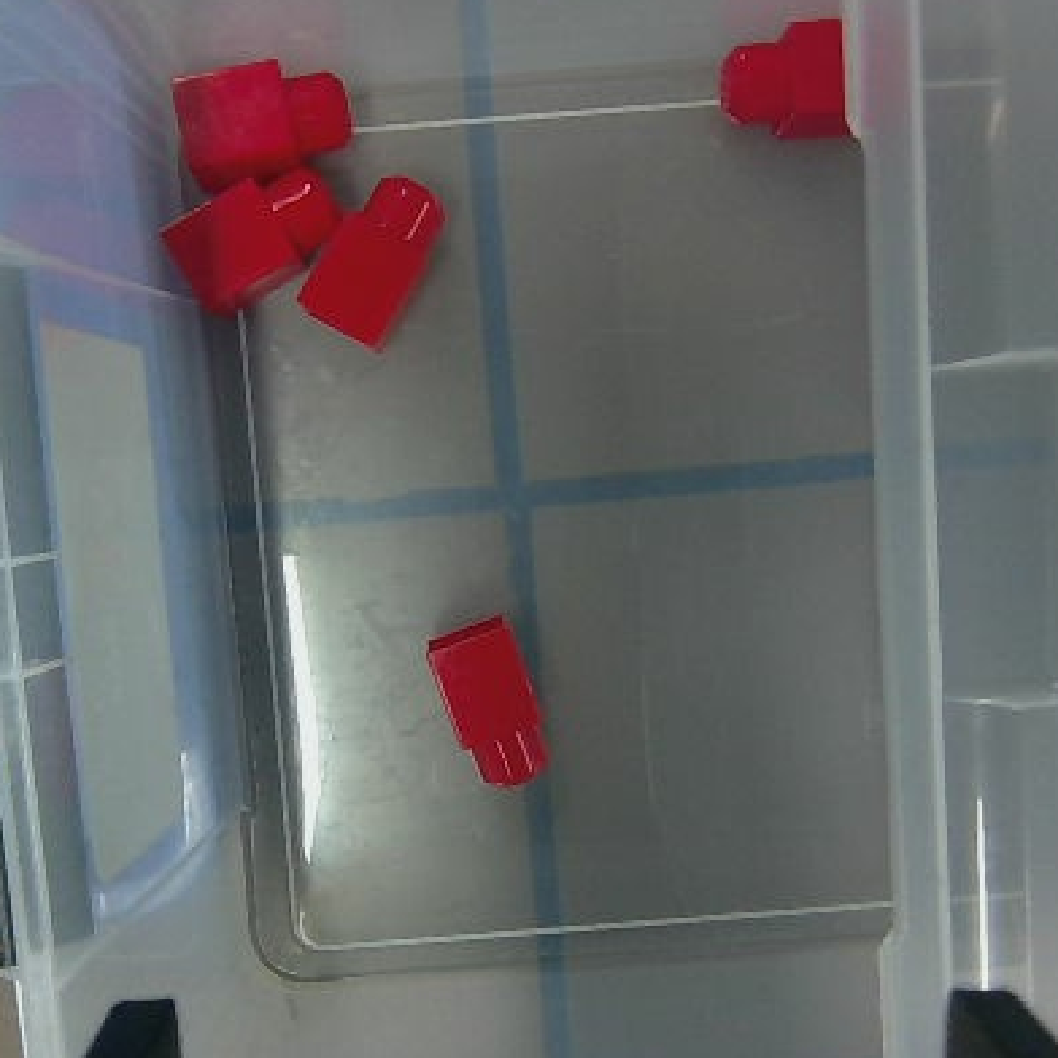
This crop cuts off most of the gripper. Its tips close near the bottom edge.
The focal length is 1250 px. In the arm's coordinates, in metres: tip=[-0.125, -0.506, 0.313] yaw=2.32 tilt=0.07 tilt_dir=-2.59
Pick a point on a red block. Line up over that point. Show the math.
Red block: at (484, 686)
Where the gripper would land: (490, 699)
Gap right in the picture ≈ -0.002 m
Gap up in the picture ≈ 0.004 m
Picture right, in the arm's axes = (cos(yaw), sin(yaw)) = (cos(2.32), sin(2.32)) = (-0.681, 0.732)
Picture up, in the arm's axes = (-sin(yaw), cos(yaw)) = (-0.732, -0.681)
Move = gap right * picture right + gap up * picture up = -0.002 * (-0.681, 0.732) + 0.004 * (-0.732, -0.681) = (-0.002, -0.004) m
New position = tip + move = (-0.125, -0.506) + (-0.002, -0.004) = (-0.127, -0.510) m
Distance to move = sqrt((-0.002)^2 + (-0.004)^2) = 0.004 m
Lined up before the move (within 0.02 m)? 0.004 < 0.02, so yes
